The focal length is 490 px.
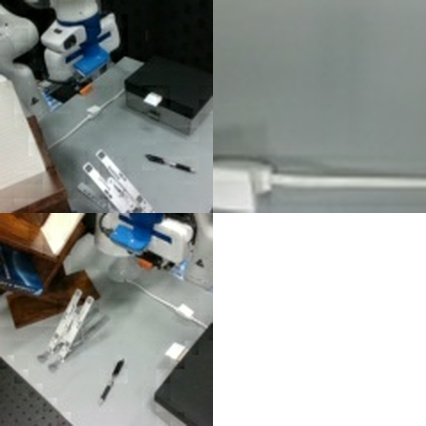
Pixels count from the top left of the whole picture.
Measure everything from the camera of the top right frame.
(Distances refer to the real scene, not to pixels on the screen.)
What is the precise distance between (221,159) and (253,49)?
80mm

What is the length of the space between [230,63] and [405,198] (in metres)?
0.15

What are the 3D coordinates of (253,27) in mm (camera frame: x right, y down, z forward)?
(-41, -49, 317)

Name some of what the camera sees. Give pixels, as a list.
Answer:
- white cable [385,182]

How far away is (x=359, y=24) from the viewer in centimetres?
31.5

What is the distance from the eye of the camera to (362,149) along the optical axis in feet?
1.10

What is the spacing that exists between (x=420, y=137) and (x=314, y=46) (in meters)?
0.10

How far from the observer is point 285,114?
33.2 centimetres

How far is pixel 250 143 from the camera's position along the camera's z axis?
0.34m

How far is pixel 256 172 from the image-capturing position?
0.33m

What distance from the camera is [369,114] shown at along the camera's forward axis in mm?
331

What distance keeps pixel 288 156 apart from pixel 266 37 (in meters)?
0.08

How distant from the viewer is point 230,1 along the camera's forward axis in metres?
0.31

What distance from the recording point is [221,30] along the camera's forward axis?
31.9 cm

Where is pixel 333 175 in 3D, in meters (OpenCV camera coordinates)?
(0.010, 0.049, 0.340)
